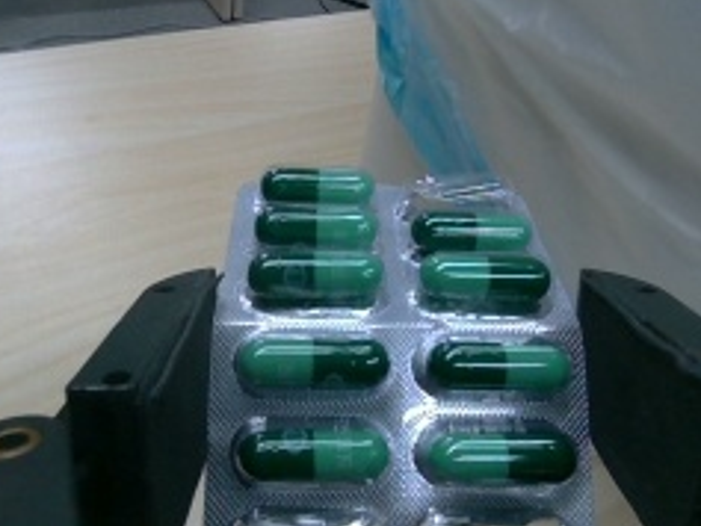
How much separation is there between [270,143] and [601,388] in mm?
331

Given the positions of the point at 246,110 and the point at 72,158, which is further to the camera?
the point at 246,110

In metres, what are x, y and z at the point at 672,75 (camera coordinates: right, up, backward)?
(0.074, 0.043, -0.147)

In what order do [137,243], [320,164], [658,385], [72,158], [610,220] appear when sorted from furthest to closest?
1. [320,164]
2. [72,158]
3. [137,243]
4. [610,220]
5. [658,385]

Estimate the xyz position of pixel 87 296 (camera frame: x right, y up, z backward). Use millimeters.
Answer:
(-121, -16, -295)

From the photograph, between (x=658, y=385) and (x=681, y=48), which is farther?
(x=681, y=48)

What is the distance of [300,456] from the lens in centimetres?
8.0

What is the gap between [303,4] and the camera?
1.907 m

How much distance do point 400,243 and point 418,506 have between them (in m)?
0.043

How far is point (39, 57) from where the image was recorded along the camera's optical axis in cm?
41.3

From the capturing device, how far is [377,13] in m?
0.229

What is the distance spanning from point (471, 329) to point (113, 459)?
51 mm

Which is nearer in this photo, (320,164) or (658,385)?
(658,385)

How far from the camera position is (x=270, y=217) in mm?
101

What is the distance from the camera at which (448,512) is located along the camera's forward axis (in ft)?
0.263

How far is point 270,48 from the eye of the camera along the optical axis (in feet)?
1.546

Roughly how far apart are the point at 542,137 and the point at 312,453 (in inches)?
5.41

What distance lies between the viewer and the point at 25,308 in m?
0.285

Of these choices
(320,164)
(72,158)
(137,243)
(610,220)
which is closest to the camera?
(610,220)

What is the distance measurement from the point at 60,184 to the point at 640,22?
0.962ft

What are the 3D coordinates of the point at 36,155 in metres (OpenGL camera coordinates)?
(-0.173, 0.059, -0.352)

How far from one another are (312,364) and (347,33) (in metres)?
0.463

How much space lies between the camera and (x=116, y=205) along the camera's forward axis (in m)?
0.337
